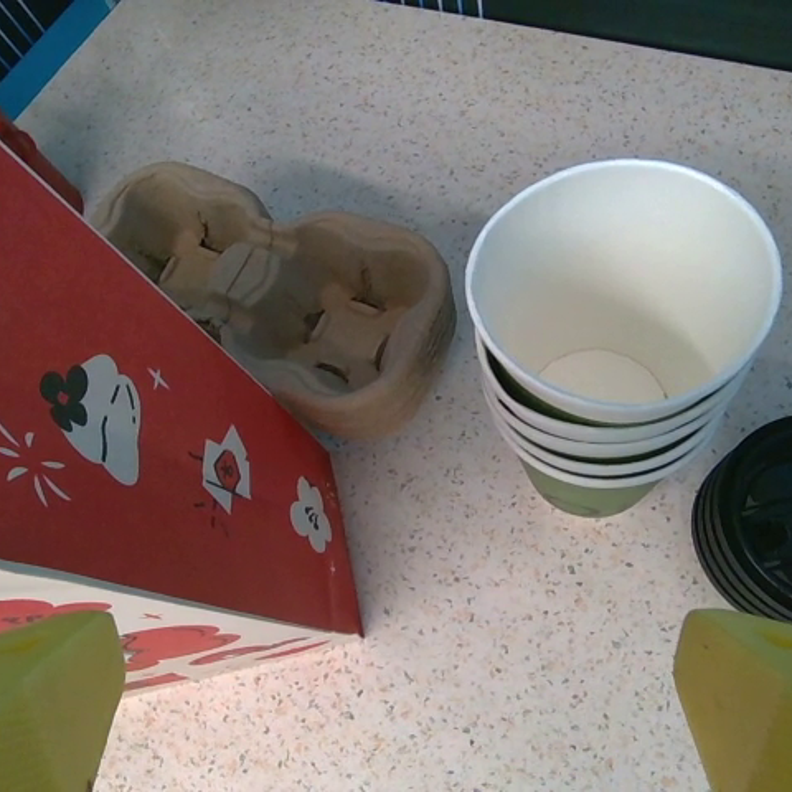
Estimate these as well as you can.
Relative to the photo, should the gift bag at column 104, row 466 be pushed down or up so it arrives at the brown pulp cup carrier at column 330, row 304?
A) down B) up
B
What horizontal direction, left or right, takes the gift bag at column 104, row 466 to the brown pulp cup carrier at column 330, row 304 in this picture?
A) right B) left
A
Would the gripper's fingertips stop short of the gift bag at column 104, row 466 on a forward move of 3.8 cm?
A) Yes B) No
A
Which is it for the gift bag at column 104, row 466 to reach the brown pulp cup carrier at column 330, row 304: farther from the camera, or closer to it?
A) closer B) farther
B
